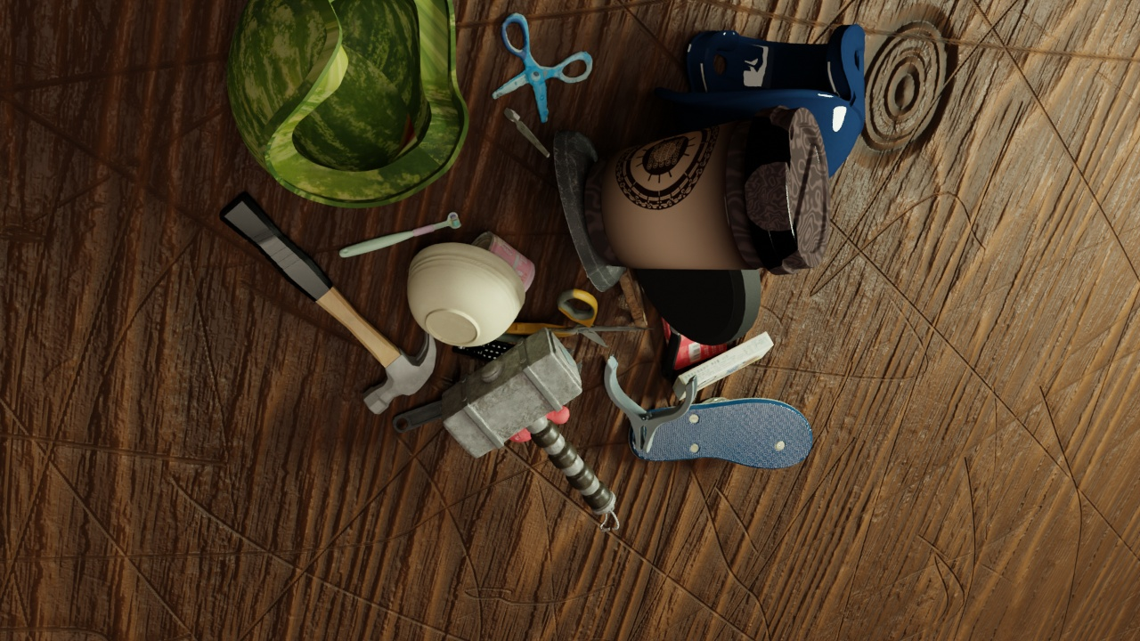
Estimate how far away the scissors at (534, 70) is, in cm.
100.0
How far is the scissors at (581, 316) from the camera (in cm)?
109.0
